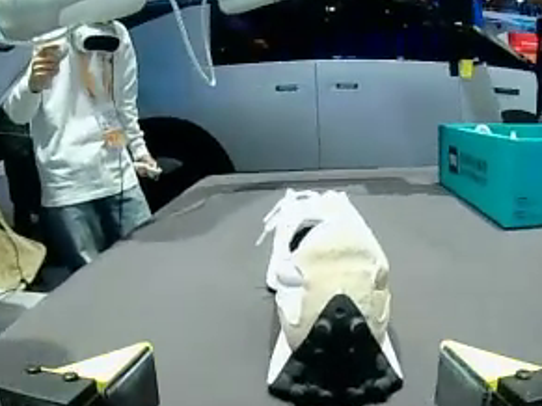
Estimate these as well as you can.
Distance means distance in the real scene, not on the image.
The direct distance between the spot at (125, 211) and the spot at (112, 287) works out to 97.4 cm.
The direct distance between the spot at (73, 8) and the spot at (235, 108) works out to 225.1 cm.
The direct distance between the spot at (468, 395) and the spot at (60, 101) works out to 135.3 cm.
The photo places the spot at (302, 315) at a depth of 22.8 cm.
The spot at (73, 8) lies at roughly 50.0 cm from the camera.
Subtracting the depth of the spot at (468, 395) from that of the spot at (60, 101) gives 105.9 cm.
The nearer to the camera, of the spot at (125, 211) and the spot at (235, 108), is the spot at (125, 211).
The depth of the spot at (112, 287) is 44.9 cm.
